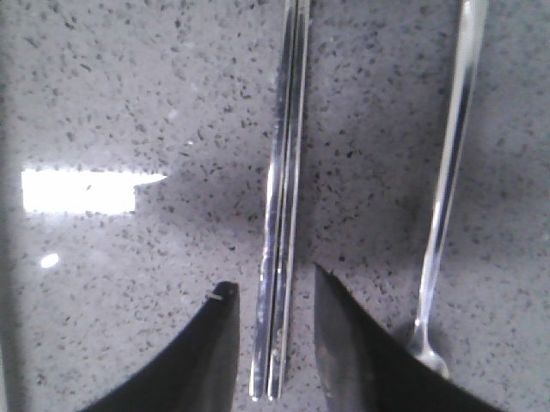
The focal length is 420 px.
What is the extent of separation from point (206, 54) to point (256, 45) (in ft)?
0.057

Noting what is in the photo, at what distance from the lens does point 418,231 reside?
0.167 m

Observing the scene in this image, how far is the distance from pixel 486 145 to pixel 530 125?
18 mm

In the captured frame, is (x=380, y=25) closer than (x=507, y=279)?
Yes

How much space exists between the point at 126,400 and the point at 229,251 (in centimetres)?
10.1

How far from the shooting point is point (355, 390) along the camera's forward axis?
0.073 m

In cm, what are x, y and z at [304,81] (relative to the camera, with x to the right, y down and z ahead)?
(1.1, -4.1, 15.1)

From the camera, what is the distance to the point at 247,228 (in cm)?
16.2

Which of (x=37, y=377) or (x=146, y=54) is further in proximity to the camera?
(x=37, y=377)

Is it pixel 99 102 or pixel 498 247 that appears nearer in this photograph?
pixel 99 102

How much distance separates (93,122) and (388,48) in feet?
0.351

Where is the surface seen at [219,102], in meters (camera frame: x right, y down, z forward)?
(-0.019, -0.033, 0.151)

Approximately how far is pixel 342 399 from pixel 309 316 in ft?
0.283

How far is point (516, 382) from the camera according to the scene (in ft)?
0.612

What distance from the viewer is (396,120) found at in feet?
0.513

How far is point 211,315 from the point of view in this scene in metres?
0.092

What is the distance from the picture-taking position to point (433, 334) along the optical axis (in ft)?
0.585

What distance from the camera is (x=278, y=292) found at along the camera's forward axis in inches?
6.64

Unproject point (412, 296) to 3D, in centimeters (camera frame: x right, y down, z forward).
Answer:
(5.7, 4.1, 17.3)

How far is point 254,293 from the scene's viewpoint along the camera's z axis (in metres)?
0.169
